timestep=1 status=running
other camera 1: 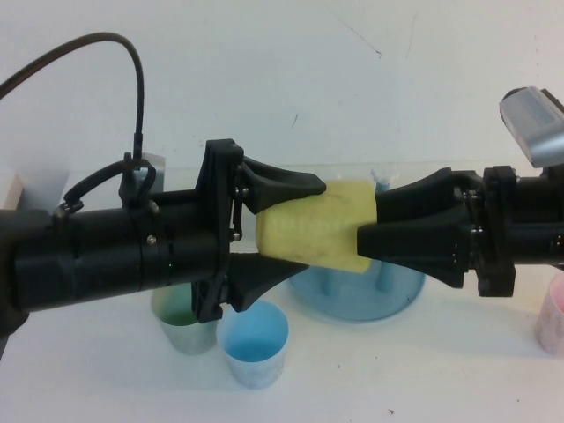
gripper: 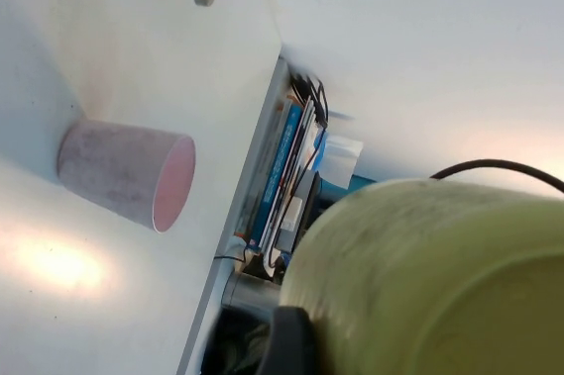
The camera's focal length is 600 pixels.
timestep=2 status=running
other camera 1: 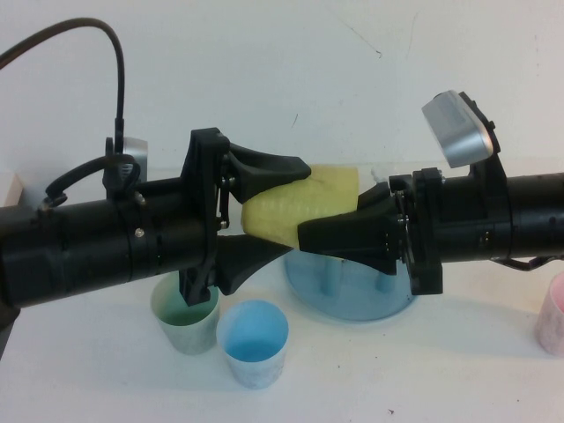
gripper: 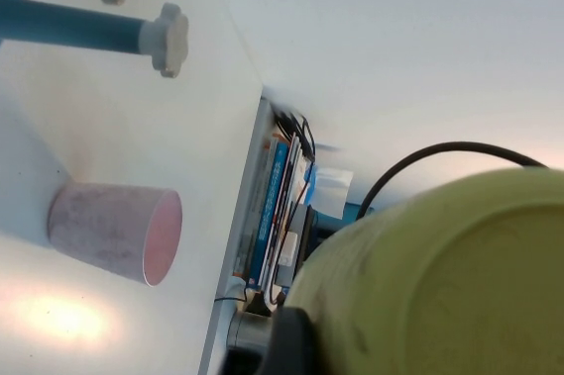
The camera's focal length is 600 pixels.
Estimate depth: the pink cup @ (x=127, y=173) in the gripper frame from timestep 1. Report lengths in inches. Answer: 16.8 inches
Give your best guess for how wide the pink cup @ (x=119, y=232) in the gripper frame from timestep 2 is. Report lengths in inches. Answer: 2.6 inches
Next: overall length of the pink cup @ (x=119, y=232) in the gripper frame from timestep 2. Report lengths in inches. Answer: 4.2 inches
